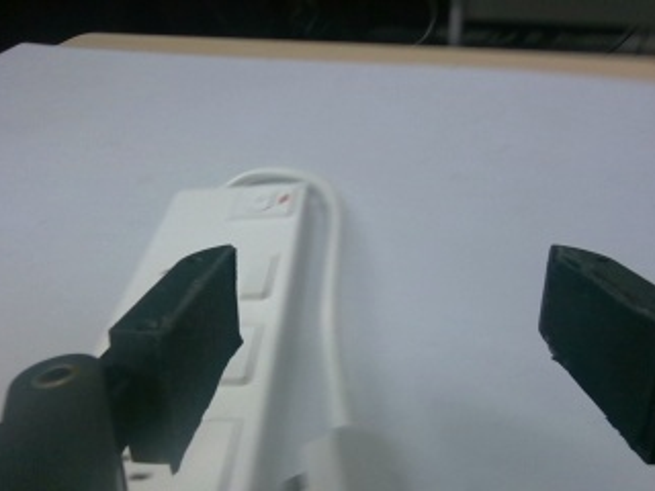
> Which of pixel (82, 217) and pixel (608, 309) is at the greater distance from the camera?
pixel (82, 217)
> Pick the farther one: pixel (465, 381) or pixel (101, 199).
pixel (101, 199)
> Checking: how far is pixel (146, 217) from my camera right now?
approximately 313 millimetres
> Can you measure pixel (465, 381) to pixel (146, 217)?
approximately 234 millimetres
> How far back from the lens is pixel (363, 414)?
approximately 192 millimetres
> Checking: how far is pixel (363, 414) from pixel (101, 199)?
approximately 257 millimetres
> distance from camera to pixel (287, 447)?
approximately 187 millimetres
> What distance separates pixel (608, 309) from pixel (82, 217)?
approximately 336 millimetres
